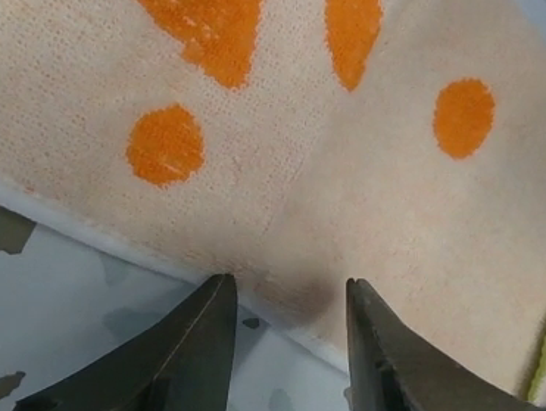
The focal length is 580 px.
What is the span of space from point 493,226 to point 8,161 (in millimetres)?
148

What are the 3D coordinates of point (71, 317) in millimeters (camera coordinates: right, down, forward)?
(-47, 26, 139)

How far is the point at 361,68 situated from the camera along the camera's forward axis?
6.22 inches

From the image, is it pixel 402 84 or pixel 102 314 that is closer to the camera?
pixel 102 314

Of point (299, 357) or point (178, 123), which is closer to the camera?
point (178, 123)

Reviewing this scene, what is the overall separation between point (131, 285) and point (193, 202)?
0.03m

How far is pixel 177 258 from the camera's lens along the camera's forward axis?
14.8cm

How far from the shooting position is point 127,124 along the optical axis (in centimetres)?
13.7

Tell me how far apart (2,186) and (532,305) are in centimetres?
18.2

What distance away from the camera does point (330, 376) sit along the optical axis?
17.5 cm

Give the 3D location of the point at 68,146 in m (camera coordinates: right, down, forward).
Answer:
(-0.046, -0.013, 0.133)

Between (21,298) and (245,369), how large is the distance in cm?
6.1

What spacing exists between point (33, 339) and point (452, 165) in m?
0.13

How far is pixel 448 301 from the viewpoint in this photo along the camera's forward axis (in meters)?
0.19

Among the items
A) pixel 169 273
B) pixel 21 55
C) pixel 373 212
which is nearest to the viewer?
pixel 21 55

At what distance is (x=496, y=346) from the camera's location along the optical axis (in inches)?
8.10

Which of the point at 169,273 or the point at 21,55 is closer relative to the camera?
the point at 21,55

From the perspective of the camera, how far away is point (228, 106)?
0.476ft

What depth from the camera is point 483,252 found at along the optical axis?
192 millimetres

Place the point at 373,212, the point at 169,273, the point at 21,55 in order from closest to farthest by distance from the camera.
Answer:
the point at 21,55
the point at 169,273
the point at 373,212

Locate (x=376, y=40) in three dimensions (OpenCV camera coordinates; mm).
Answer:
(29, -47, 159)

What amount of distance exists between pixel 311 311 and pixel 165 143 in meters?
0.06

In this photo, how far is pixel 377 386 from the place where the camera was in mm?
82
